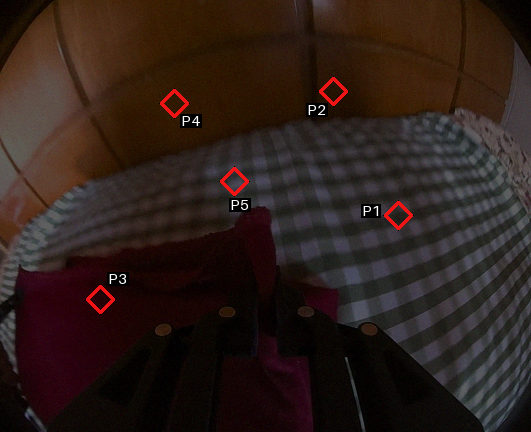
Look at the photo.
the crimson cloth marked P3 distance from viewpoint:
15 centimeters.
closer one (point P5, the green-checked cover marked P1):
The green-checked cover marked P1.
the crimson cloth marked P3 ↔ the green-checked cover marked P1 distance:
31 centimeters.
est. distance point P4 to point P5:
19 centimeters.
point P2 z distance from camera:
27 centimeters.
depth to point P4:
26 centimeters.
